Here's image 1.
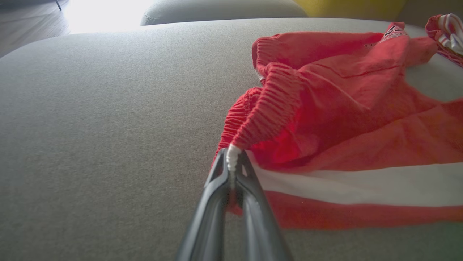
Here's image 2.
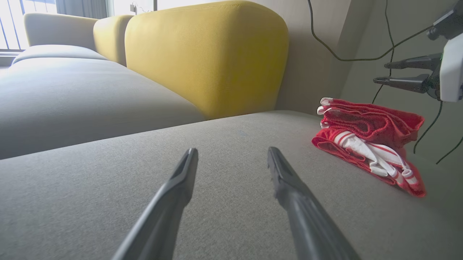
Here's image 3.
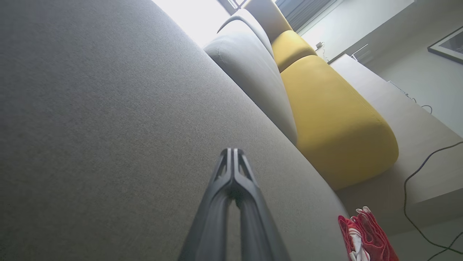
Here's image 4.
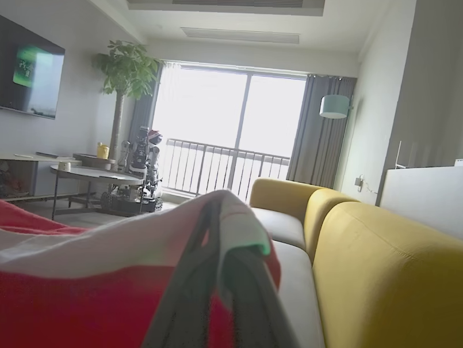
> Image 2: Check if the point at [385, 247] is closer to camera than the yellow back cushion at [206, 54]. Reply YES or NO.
YES
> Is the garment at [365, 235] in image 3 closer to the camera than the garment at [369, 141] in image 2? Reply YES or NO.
NO
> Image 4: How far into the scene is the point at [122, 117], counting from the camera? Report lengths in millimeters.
3148
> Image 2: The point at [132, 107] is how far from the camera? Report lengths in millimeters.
467
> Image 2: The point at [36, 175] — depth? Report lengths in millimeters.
182
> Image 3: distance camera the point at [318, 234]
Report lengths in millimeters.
359
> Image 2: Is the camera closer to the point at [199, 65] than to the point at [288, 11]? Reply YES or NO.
YES
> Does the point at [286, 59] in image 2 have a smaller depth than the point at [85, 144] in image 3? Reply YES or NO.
NO
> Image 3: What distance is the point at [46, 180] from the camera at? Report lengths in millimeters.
121
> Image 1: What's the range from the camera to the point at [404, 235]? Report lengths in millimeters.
126
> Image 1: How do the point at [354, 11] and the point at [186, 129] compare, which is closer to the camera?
point at [186, 129]
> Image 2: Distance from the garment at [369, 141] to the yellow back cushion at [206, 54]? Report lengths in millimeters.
467
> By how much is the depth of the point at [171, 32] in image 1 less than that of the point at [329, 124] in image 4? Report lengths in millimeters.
2658
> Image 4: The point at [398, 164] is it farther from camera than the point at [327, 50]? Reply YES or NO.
NO
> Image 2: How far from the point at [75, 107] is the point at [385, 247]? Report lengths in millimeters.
589
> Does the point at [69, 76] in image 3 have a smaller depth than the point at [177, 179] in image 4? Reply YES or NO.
YES
